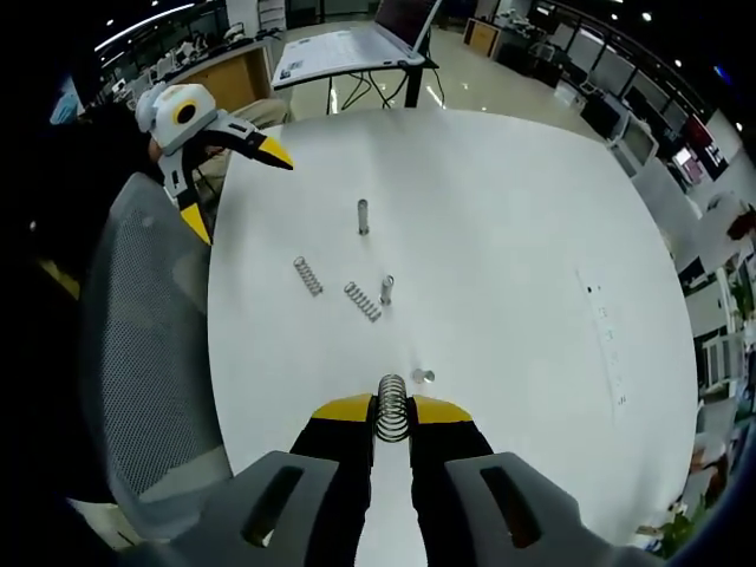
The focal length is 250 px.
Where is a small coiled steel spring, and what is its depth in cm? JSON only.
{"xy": [356, 294], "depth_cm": 29.3}
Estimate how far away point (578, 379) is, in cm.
27.2
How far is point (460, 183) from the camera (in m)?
0.377
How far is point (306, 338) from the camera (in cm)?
27.4
